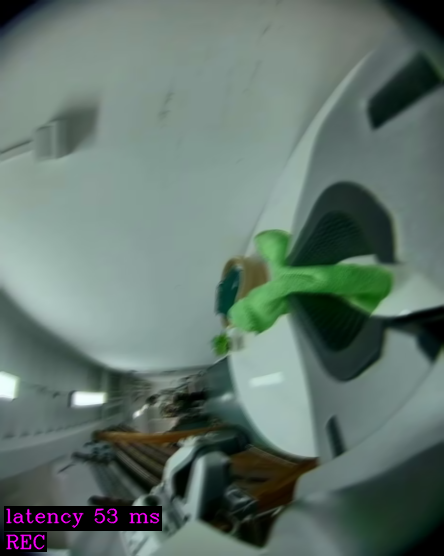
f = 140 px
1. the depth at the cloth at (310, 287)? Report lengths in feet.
0.3ft
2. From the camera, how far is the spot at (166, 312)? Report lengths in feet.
2.5ft
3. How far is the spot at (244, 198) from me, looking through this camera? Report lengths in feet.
1.2ft
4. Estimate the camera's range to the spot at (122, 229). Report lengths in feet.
1.2ft
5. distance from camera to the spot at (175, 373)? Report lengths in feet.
9.8ft
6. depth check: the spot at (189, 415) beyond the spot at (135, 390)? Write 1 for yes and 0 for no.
0
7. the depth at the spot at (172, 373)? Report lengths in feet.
10.0ft
